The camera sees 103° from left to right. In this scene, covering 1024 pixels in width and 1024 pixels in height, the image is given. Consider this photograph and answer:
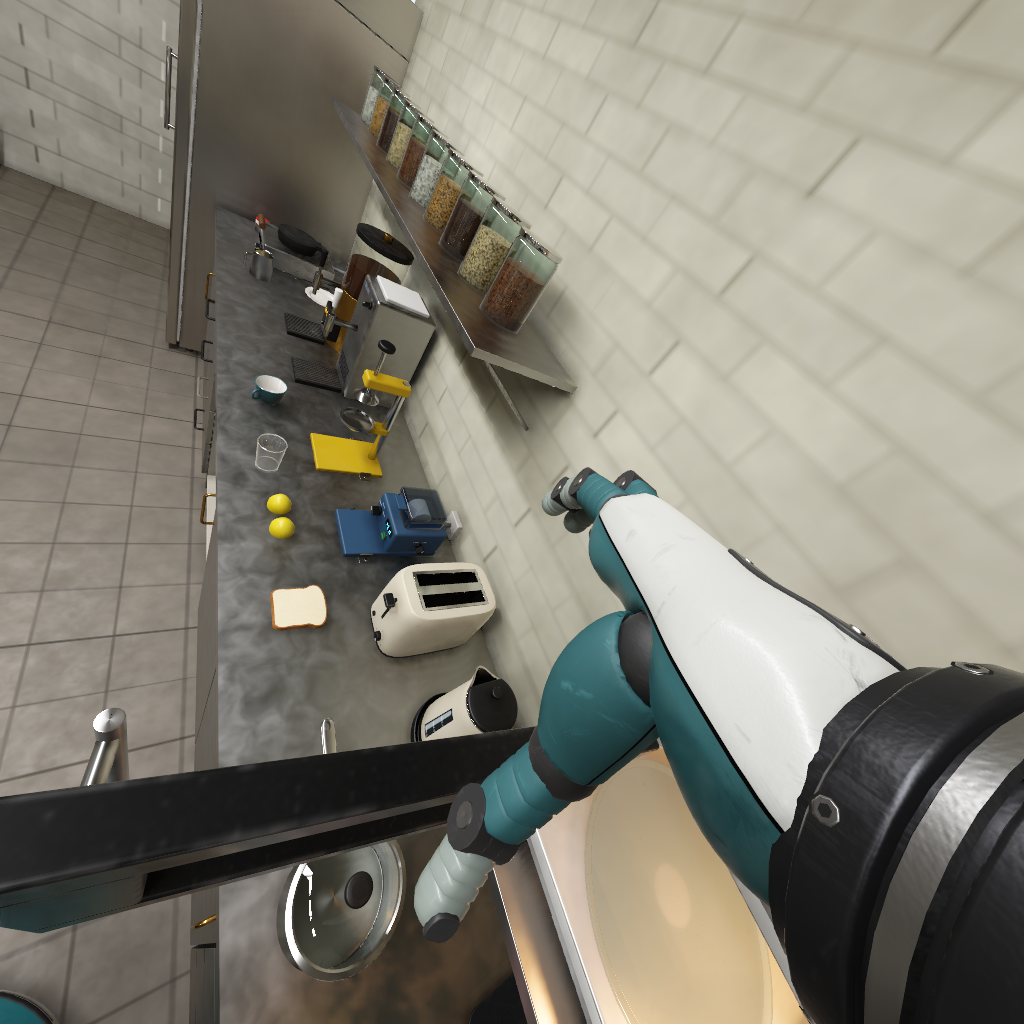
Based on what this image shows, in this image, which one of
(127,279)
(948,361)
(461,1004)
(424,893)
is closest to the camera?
(424,893)

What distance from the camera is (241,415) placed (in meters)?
1.217

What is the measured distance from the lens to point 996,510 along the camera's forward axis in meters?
0.463

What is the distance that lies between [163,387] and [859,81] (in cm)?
290.4

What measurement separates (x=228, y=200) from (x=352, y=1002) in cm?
290.2

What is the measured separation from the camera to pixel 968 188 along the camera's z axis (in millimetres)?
494

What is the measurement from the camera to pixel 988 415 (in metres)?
0.472

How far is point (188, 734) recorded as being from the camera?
137.4 cm

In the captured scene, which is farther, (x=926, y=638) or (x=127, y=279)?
(x=127, y=279)

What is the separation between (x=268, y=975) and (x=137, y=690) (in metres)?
1.215

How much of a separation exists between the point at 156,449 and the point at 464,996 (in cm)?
236.7

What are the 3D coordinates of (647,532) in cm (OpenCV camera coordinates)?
(3.7, 0.6, 11.1)

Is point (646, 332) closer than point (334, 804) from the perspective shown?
No

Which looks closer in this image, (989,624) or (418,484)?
(989,624)

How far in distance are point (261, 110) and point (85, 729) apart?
2536mm

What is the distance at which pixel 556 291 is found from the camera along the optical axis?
103.2 centimetres

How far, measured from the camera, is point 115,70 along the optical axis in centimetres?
249.4

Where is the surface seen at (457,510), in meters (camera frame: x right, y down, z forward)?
(-0.180, -0.005, 1.331)

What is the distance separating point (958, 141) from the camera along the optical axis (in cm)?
50.2

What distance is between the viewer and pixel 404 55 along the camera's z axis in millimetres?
1825

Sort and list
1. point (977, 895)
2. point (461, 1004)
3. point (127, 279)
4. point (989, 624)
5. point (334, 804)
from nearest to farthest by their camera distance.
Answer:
point (977, 895), point (334, 804), point (989, 624), point (461, 1004), point (127, 279)

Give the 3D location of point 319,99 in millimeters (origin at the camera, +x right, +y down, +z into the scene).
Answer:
(-877, -1880, 1833)

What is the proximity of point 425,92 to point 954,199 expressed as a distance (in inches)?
80.49
